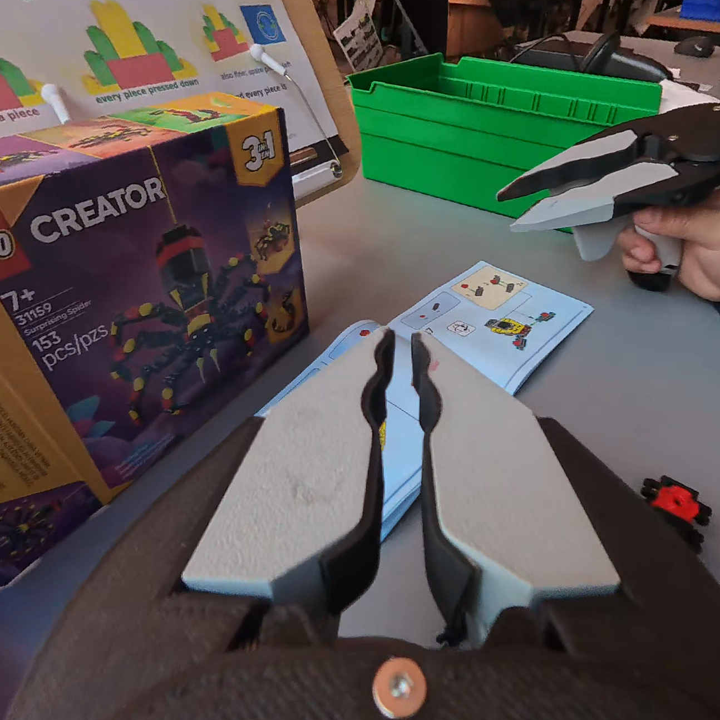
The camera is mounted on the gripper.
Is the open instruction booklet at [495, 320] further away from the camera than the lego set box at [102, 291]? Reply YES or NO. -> YES
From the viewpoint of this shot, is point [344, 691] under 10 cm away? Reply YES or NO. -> YES
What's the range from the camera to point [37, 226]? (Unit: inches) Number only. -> 6.3
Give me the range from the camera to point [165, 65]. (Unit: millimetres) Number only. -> 287
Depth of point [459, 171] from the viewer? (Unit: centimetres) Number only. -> 46.1
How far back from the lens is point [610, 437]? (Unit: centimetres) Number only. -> 24.1
